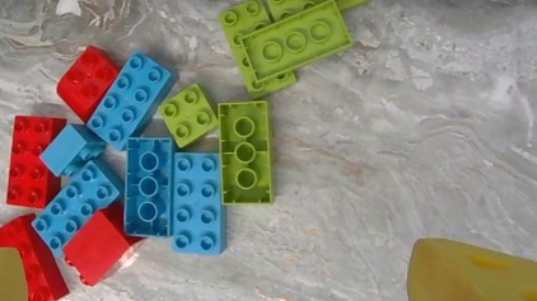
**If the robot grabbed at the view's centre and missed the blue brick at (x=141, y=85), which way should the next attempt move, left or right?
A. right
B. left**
B

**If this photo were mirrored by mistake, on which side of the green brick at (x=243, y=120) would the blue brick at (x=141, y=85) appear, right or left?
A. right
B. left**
A

